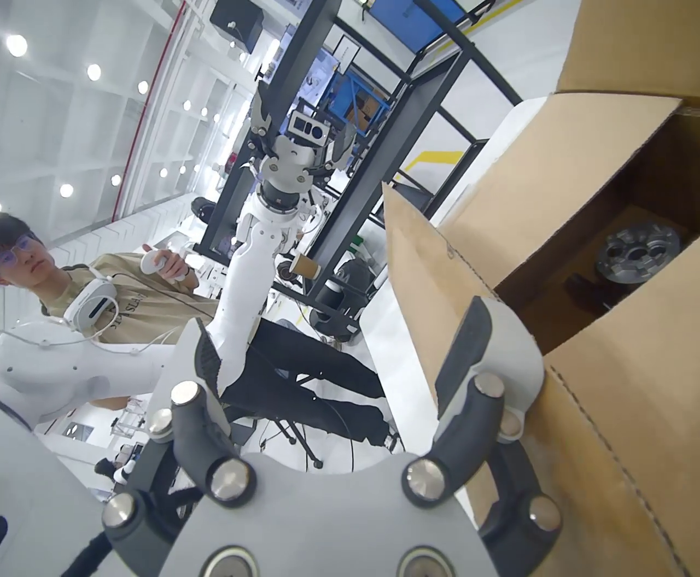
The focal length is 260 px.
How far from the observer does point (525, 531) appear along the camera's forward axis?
5.4 centimetres

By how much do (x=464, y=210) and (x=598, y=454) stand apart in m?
0.224

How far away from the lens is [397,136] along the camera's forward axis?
27.57 inches

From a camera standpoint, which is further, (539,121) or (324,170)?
(324,170)

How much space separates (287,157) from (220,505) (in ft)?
1.218

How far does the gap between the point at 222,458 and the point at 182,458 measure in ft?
0.035

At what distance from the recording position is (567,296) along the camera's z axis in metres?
0.267

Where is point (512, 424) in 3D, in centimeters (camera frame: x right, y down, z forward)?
(5.0, 4.0, 7.5)

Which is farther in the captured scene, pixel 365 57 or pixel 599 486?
pixel 365 57

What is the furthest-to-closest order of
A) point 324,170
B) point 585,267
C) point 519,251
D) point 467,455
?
point 324,170, point 585,267, point 519,251, point 467,455

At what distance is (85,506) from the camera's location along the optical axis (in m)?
0.268

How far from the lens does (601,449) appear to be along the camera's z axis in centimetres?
7.3

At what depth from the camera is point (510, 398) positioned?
76 mm

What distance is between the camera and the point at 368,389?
1.116m

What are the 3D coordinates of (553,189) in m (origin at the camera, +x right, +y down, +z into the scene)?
(0.149, -0.069, 0.175)

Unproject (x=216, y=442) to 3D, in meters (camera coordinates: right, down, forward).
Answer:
(-0.032, 0.040, 0.067)

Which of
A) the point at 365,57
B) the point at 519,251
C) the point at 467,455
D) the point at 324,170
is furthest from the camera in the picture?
the point at 365,57

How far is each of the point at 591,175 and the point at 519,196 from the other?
50mm

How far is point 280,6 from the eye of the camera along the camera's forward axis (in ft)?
7.918

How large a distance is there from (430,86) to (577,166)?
0.663m

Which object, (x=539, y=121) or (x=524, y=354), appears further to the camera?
(x=539, y=121)

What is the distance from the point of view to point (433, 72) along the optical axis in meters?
0.670

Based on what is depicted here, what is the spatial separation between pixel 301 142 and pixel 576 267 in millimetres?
403
